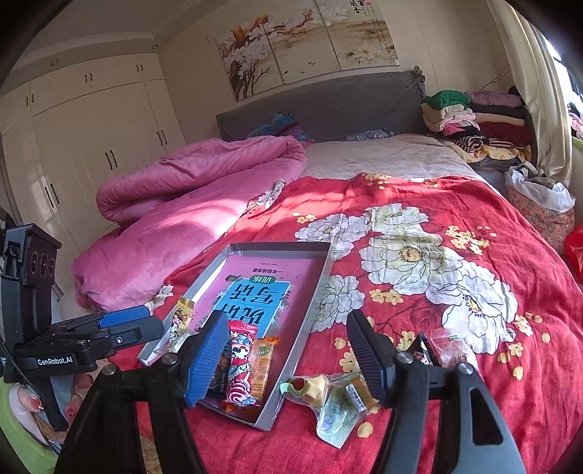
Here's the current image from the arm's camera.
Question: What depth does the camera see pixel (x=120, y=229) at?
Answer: Roughly 0.875 m from the viewpoint.

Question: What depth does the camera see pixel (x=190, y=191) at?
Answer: Roughly 0.798 m from the viewpoint.

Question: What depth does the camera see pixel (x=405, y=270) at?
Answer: Roughly 0.305 m from the viewpoint.

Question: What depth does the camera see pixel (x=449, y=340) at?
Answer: Roughly 0.177 m from the viewpoint.

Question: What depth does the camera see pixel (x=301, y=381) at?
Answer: Roughly 0.206 m from the viewpoint.

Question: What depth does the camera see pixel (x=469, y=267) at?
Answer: Roughly 0.246 m from the viewpoint.

